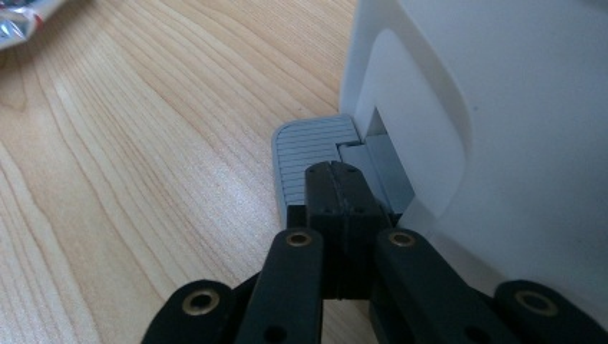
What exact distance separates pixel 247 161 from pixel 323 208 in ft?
0.227

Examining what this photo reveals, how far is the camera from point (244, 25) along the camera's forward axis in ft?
0.680

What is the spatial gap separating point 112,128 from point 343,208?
0.123 m

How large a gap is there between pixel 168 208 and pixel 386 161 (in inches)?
3.36

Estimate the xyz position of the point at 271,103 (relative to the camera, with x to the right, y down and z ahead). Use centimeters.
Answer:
(-1.7, -3.5, 16.3)

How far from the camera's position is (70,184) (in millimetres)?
125

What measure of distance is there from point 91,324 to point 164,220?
1.55 inches

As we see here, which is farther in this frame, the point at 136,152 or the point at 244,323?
the point at 136,152

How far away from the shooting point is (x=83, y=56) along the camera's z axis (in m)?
0.175

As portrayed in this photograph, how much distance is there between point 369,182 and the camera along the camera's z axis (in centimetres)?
10.4

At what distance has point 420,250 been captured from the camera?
66 millimetres

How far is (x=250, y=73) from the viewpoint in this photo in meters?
0.177

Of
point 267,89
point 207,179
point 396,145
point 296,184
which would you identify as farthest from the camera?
point 267,89

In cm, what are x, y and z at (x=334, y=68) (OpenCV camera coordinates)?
(1.9, -6.2, 18.7)

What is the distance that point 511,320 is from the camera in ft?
0.175

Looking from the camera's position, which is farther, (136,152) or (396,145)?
(136,152)

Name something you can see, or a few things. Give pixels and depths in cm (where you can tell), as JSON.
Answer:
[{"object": "bin wall", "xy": [501, 144]}, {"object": "grey ribbed pedal", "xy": [311, 154], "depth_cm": 11.7}]

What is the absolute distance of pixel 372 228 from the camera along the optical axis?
7.6cm
